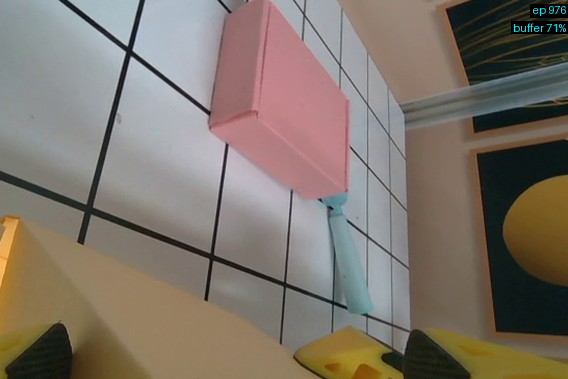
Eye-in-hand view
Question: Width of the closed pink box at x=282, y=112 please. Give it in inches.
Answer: 6.5 in.

